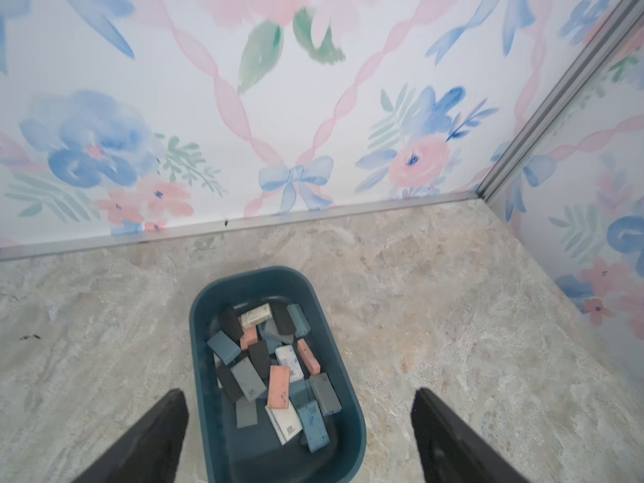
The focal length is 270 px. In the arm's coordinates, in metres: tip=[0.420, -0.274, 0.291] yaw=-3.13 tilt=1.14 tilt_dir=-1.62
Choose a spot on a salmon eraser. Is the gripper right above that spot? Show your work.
Salmon eraser: pixel (278, 387)
Going straight down, the gripper lands at: (272, 450)
Offset right in the image ≈ 0.003 m
Offset up in the image ≈ 0.057 m
Image right, in the arm's axes = (cos(yaw), sin(yaw)) = (cos(-3.13), sin(-3.13)) = (-1.000, -0.012)
Image up, in the arm's axes = (-sin(yaw), cos(yaw)) = (0.012, -1.000)
Move = offset right × image right + offset up × image up = 0.003 × (-1.000, -0.012) + 0.057 × (0.012, -1.000) = (-0.002, -0.057) m
Goal = tip + move = (0.420, -0.274) + (-0.002, -0.057) = (0.418, -0.331) m
Length of the move = √((-0.002)² + (-0.057)²) = 0.057 m
Lined up (within 0.02 m)? 0.057 ≥ 0.02, so no
